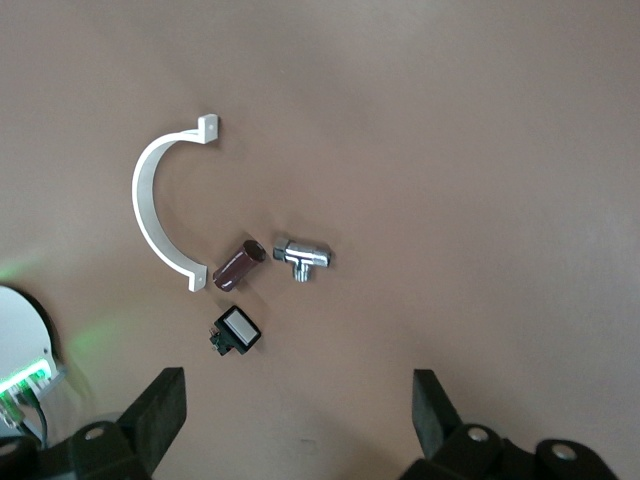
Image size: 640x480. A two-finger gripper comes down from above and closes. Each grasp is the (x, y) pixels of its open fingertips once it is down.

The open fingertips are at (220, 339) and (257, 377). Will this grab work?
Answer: No

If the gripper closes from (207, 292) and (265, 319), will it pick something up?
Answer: No

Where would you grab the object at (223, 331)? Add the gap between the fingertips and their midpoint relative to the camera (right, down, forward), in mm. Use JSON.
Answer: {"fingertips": [[217, 311], [255, 349]], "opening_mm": 66, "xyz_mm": [-105, 104, 468]}

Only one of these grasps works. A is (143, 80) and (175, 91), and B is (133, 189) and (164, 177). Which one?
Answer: B

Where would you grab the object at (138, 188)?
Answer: [[133, 164], [168, 173]]

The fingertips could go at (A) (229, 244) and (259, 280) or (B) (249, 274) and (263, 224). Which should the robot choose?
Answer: A

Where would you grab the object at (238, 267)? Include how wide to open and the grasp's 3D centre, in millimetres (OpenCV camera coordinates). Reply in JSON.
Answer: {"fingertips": [[228, 248], [256, 279]], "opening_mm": 47, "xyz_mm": [-90, 22, 435]}

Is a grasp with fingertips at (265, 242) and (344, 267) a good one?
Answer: Yes

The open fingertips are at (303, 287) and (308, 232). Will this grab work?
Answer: Yes

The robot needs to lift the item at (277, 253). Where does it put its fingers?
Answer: [[299, 283], [306, 235]]

